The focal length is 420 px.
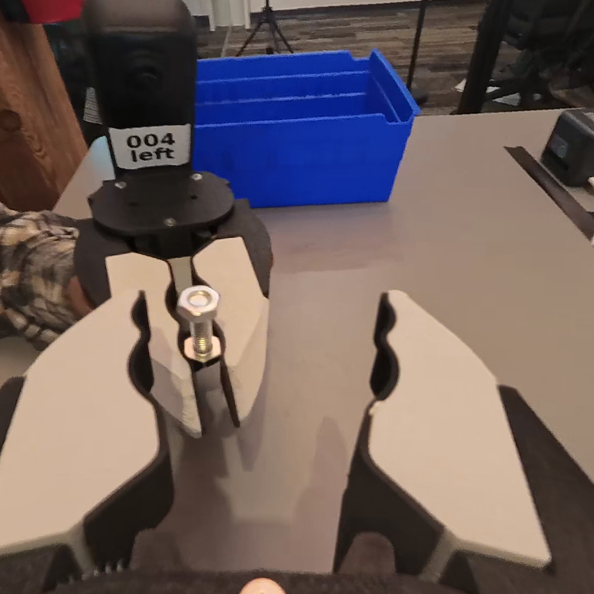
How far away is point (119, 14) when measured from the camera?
16.0 cm

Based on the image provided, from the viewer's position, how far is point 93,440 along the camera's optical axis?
0.230ft

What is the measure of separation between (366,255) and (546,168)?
0.950 ft

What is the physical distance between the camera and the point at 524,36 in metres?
2.081

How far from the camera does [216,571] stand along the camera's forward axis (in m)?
0.221

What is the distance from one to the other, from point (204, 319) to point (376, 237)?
33.2 centimetres

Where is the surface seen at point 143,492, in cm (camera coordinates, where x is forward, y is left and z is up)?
(6.5, 2.6, -3.2)

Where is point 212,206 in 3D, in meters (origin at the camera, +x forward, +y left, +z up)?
(0.214, 0.045, 0.046)

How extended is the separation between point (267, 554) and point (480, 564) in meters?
0.207

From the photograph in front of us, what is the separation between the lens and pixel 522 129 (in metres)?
0.630

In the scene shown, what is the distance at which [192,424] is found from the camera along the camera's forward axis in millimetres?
146

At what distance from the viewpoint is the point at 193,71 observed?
0.608 feet

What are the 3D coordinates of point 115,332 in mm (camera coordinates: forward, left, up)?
(98, 45, -9)

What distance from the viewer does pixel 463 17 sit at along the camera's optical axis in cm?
425.5

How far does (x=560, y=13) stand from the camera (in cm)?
200.9
